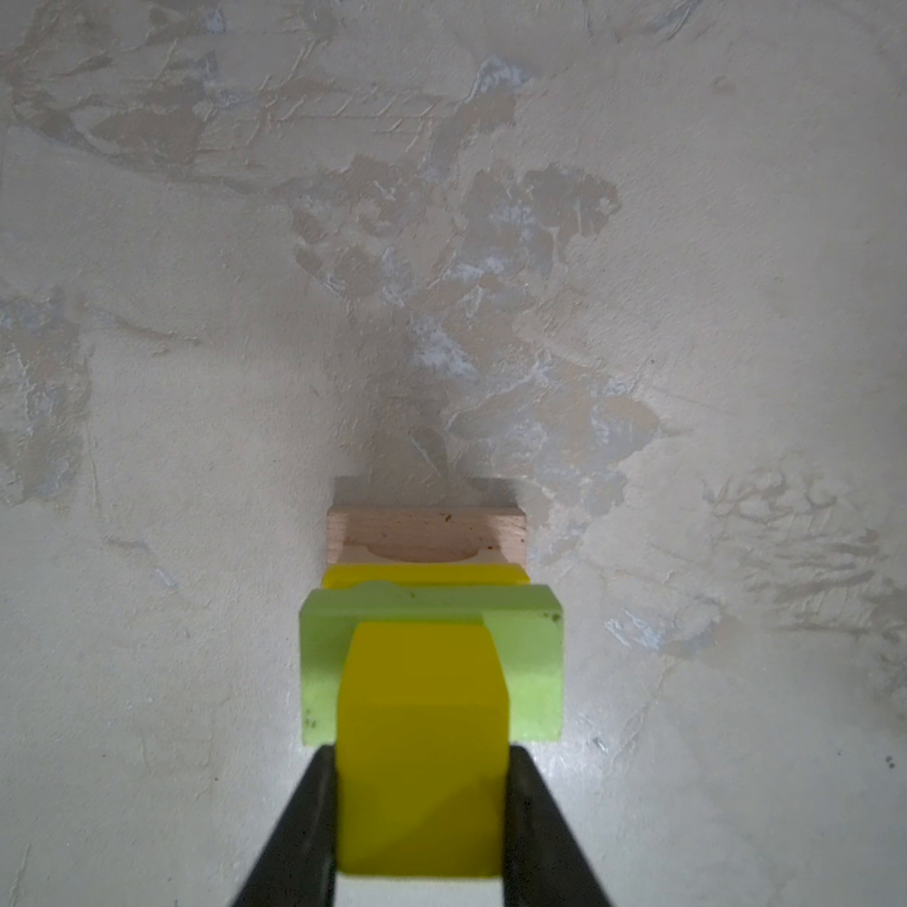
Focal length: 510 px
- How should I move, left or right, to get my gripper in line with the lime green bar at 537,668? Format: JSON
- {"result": "right"}
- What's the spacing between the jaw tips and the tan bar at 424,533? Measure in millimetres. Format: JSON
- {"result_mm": 97}
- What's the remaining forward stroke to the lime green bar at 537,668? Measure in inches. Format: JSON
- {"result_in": 0.8}
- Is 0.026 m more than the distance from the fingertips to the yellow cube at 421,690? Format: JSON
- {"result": true}
